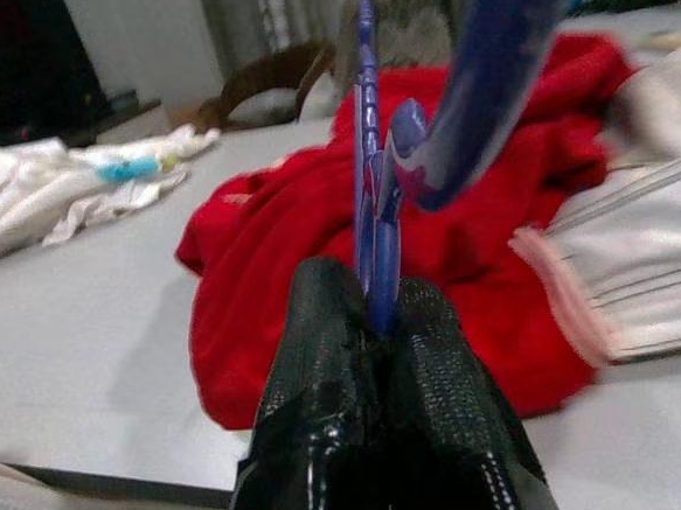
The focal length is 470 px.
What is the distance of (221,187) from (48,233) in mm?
332

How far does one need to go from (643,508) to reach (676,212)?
0.413 feet

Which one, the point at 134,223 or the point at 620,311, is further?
the point at 134,223

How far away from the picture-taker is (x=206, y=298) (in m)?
0.238

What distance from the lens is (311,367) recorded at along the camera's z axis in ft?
0.207

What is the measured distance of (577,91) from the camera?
0.282 meters

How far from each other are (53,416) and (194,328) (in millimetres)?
124

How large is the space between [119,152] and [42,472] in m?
0.444

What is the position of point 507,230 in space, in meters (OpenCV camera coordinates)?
(0.084, -0.012, 0.241)

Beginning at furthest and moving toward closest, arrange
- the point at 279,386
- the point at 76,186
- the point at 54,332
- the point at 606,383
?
the point at 76,186
the point at 54,332
the point at 606,383
the point at 279,386

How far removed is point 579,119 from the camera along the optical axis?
28.6 cm

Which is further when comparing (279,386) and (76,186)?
(76,186)

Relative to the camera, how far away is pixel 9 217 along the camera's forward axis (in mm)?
524

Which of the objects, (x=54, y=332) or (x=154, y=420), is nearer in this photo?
(x=154, y=420)

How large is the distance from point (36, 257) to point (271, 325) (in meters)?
0.432

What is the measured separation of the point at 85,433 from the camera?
263 mm

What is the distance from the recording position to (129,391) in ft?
0.939

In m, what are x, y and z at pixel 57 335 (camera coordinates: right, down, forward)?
(-0.220, 0.063, 0.361)

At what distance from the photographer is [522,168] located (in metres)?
0.248

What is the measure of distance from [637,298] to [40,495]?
0.306 meters

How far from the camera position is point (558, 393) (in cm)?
19.7

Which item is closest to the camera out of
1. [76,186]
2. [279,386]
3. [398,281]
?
[279,386]

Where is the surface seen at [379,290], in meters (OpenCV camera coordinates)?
(0.006, 0.006, 0.079)
